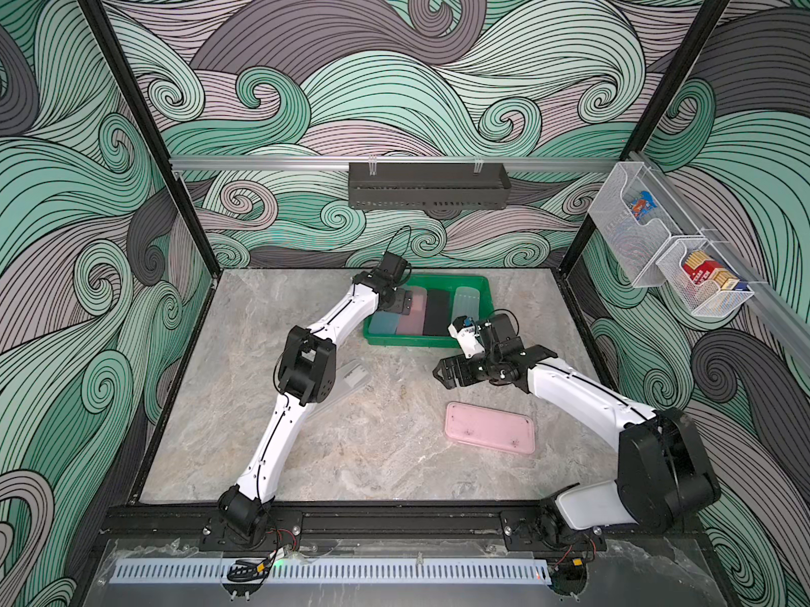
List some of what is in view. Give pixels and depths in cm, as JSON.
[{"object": "black pencil case", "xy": [437, 311], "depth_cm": 110.6}, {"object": "pink flat lidded box", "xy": [511, 432], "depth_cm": 85.5}, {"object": "black base rail", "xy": [295, 530], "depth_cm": 74.4}, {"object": "white slotted cable duct", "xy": [515, 570], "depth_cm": 71.1}]
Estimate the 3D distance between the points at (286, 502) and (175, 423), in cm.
34.5
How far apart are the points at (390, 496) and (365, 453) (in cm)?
10.7
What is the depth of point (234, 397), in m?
0.946
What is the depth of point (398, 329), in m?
1.054
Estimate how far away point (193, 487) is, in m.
0.806
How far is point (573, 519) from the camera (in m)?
0.618
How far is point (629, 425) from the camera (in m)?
0.457
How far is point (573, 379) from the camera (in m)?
0.556
